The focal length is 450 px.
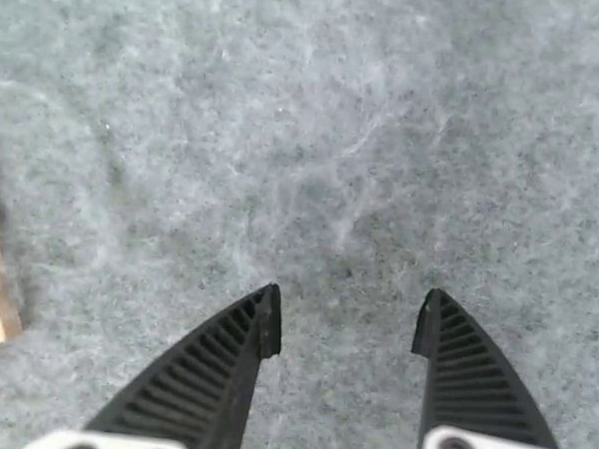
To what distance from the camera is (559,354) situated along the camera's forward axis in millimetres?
158

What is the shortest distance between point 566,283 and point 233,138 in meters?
0.124

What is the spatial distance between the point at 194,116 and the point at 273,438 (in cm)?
11.0

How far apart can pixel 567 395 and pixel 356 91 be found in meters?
0.127

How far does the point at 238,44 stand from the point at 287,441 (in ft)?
0.433

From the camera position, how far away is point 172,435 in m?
0.078

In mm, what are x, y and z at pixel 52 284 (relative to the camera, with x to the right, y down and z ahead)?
(-80, 19, 149)

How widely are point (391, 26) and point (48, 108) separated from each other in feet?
0.378

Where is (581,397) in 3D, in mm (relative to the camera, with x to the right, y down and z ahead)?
(98, 60, 158)

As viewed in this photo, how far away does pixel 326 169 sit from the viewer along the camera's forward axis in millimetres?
152

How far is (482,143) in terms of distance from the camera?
15.5 cm

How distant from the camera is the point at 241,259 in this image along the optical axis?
0.497 ft

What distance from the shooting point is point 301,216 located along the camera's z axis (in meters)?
0.152

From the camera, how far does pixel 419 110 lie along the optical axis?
153 millimetres

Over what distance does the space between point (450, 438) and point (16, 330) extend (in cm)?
13.4

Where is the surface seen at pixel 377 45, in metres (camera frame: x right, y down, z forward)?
(0.026, -0.059, 0.151)

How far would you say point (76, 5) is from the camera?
0.147 m

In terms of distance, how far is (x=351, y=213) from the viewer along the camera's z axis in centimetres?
15.3
